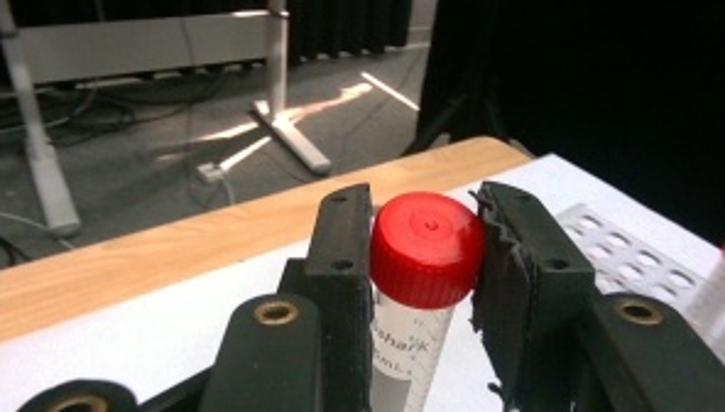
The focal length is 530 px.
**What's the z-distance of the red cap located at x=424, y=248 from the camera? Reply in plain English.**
In this image, the depth of the red cap located at x=424, y=248 is roughly 0.09 metres.

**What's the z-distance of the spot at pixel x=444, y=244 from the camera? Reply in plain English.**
In this image, the depth of the spot at pixel x=444, y=244 is roughly 0.09 metres.

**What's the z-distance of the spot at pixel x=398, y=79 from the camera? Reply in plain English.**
In this image, the depth of the spot at pixel x=398, y=79 is roughly 2.36 metres.

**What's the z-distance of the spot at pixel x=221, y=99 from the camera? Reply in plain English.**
In this image, the depth of the spot at pixel x=221, y=99 is roughly 2.02 metres.

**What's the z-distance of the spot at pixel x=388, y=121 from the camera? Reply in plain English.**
In this image, the depth of the spot at pixel x=388, y=121 is roughly 2.02 metres.

